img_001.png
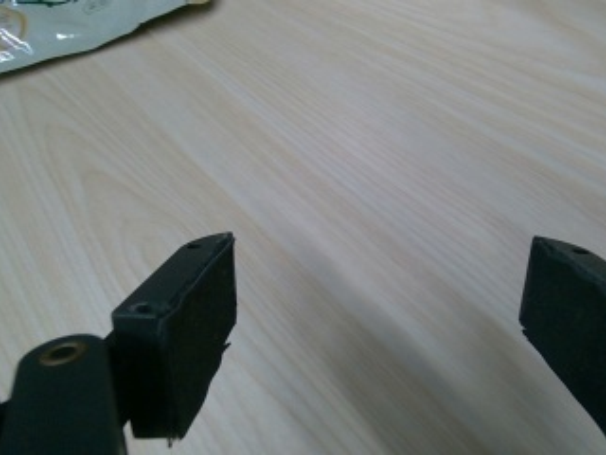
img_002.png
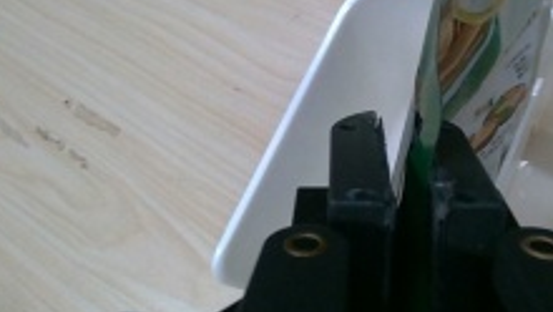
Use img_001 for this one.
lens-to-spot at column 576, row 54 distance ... 14.8 centimeters.
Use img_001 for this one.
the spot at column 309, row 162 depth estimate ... 16.0 centimeters.
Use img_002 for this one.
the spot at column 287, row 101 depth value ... 29.1 centimeters.
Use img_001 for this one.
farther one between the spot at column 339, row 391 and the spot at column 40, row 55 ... The spot at column 40, row 55.
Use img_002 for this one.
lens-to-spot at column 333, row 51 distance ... 19.0 centimeters.
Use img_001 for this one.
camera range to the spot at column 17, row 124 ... 21.8 centimeters.
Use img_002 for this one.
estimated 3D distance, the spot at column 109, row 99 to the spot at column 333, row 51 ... 19.2 centimeters.
